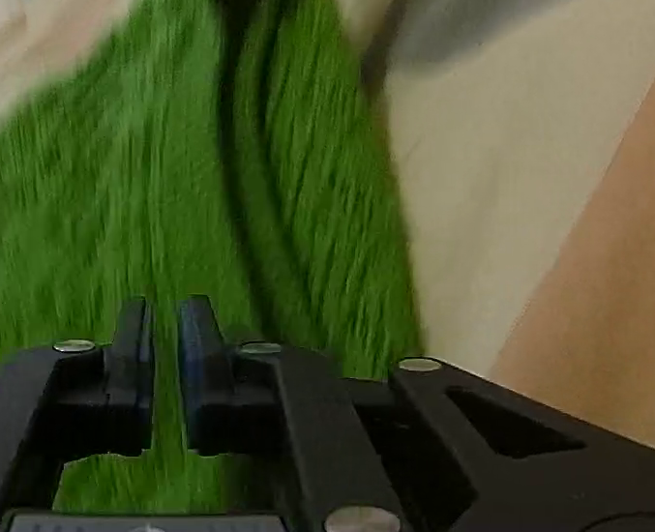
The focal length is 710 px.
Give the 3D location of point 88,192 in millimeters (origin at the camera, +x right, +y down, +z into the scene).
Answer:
(-86, -26, 249)

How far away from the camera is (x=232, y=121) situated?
21.3cm

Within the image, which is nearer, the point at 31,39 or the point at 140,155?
the point at 140,155

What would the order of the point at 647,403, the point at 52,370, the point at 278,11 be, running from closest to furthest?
1. the point at 52,370
2. the point at 647,403
3. the point at 278,11

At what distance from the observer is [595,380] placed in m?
0.128

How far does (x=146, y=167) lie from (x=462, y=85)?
105 mm

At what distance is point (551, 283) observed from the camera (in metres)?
0.140

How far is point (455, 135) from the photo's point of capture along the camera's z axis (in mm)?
176

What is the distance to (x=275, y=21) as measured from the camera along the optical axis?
0.751ft

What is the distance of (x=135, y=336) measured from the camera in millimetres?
113

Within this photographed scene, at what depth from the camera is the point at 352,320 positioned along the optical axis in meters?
0.163

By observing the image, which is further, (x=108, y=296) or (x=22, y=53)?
(x=22, y=53)

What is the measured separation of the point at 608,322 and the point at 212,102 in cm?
14.0

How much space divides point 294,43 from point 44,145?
0.425 ft

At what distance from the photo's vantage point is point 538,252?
0.145 metres

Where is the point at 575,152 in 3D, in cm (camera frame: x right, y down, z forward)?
(5.5, -2.2, 14.9)

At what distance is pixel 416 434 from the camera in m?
0.082

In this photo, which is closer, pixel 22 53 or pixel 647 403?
pixel 647 403

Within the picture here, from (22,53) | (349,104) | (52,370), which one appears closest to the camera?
(52,370)

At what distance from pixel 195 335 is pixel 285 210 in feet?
0.250

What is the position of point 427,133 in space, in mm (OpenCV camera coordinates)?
(26, -33, 184)

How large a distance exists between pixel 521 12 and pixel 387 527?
15.9cm

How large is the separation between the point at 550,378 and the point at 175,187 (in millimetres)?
127
